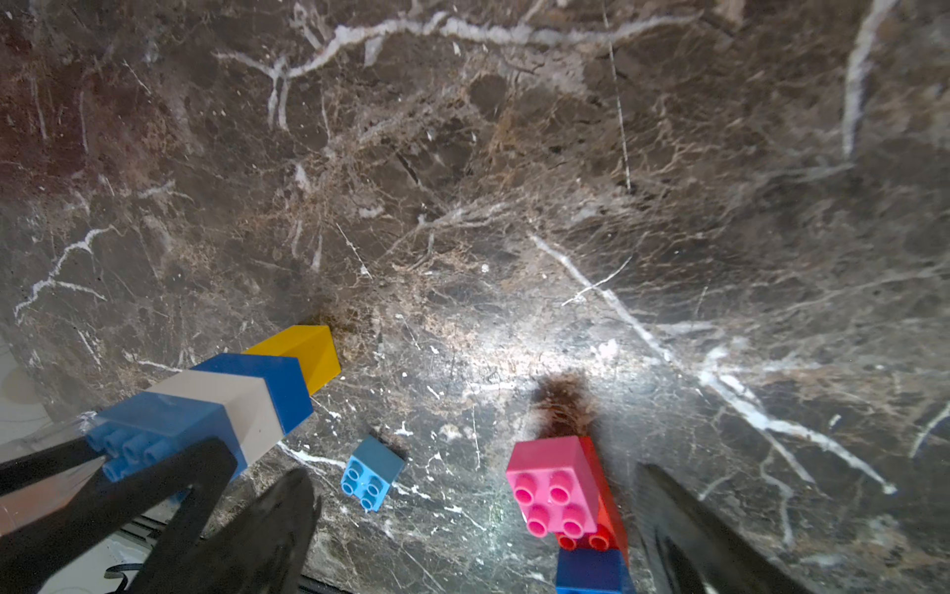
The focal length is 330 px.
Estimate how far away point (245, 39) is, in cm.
17.3
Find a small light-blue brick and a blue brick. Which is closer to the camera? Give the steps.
Small light-blue brick: at (371, 473), depth: about 21.7 cm
Blue brick: at (592, 571), depth: about 16.1 cm
Compare the depths: 16.1 < 21.7
Closer: blue brick
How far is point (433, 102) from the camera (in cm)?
14.9
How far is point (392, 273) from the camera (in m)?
0.186
